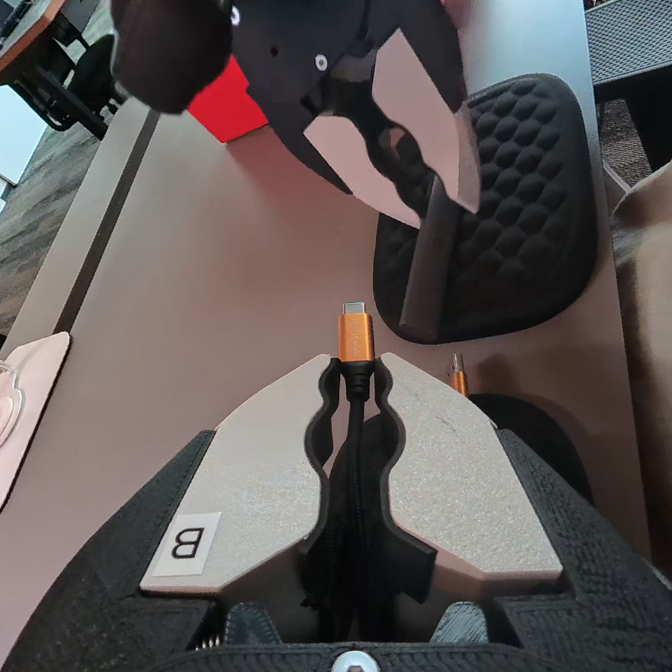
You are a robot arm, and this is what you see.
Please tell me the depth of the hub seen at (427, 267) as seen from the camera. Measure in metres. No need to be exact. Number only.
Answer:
0.23
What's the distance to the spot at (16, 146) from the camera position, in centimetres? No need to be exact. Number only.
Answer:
469
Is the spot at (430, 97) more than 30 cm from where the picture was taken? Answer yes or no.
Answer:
no
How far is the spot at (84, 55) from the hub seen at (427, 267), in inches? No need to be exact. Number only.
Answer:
132
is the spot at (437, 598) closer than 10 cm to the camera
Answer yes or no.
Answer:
yes
